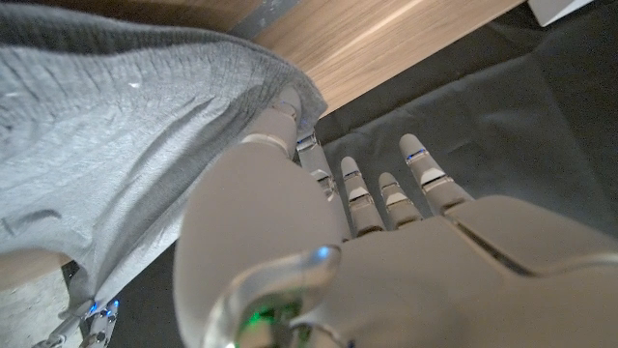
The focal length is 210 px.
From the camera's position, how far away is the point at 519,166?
32.1cm

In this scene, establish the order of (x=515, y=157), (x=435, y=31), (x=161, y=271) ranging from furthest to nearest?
(x=161, y=271) > (x=515, y=157) > (x=435, y=31)

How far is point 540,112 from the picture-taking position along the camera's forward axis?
31.4cm

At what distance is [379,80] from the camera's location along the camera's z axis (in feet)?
1.184

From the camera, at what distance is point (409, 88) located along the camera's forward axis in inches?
14.27

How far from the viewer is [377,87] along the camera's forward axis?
377 mm

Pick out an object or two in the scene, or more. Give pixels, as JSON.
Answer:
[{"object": "gray cloth", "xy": [115, 126]}]

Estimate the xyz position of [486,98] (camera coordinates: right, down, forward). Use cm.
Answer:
(27.4, -12.3, 33.3)

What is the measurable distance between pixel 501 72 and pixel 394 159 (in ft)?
0.631

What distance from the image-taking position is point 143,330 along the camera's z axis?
54.9 cm

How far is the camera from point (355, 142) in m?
0.388

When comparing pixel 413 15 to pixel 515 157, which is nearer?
pixel 413 15

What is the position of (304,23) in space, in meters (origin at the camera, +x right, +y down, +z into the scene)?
(-0.004, -0.120, 0.175)

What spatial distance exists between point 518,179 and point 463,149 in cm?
8.4

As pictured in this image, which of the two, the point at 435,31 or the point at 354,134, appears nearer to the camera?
the point at 435,31

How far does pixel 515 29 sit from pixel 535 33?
2.6 cm

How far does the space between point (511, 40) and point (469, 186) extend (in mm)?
210

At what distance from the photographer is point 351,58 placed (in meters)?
0.255
